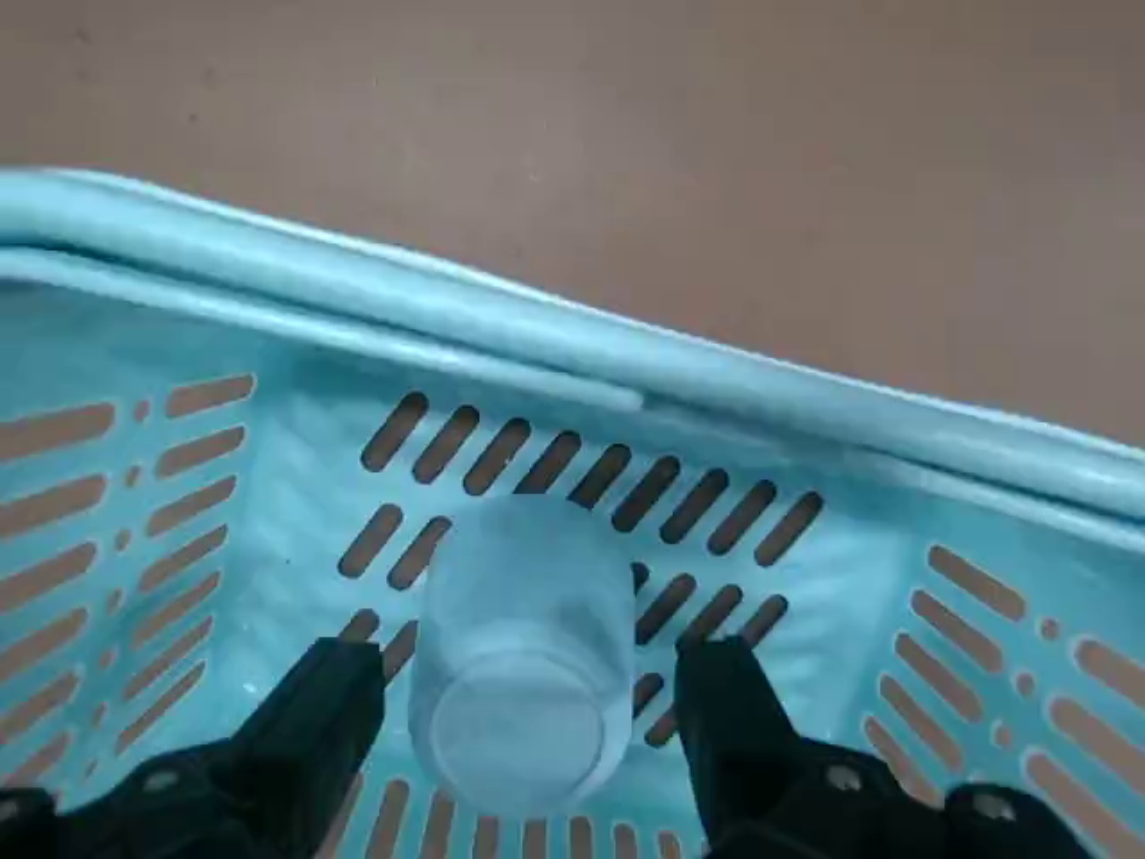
the small pale-blue plastic cup width (real): 6 centimetres
